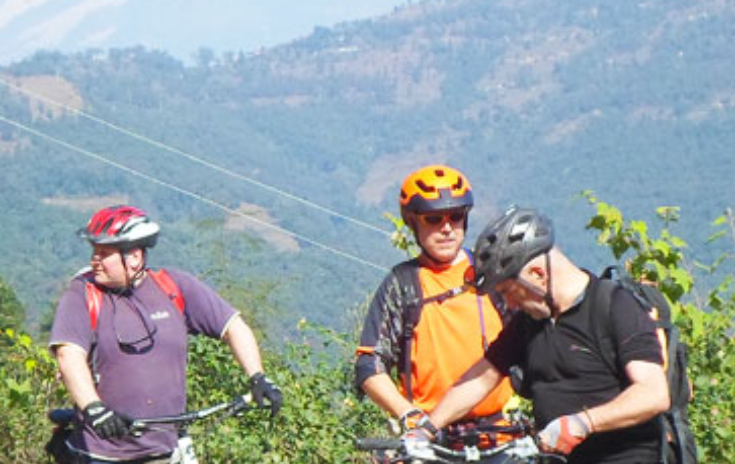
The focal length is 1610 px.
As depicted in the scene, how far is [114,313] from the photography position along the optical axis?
681 cm

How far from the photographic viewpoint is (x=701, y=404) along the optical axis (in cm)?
701

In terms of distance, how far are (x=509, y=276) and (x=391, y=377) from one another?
1133 mm

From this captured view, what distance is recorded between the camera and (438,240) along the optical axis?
6.02 m

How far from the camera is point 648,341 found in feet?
16.7

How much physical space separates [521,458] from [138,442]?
7.94 ft

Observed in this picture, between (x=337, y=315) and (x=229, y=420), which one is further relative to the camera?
(x=337, y=315)

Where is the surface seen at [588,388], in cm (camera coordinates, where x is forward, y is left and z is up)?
(520, -72, -51)

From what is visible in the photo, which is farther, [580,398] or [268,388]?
[268,388]

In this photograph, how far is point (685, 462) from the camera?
205 inches

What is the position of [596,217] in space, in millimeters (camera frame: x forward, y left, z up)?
(7714, -1098, 68)

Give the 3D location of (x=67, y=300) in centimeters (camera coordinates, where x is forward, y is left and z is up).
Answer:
(673, 124, -29)

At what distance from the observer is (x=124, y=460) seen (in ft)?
22.7

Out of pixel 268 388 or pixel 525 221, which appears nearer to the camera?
pixel 525 221

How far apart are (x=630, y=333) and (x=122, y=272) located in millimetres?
2523

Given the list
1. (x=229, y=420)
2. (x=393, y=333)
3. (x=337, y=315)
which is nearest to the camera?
(x=393, y=333)

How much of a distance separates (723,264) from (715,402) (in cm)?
134

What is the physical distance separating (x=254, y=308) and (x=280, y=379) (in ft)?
67.5

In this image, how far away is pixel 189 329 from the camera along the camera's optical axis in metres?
7.11

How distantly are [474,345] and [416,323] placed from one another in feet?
0.77

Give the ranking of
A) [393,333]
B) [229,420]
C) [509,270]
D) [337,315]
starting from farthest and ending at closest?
[337,315], [229,420], [393,333], [509,270]

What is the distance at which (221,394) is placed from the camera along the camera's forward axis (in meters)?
10.5

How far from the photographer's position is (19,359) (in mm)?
10694
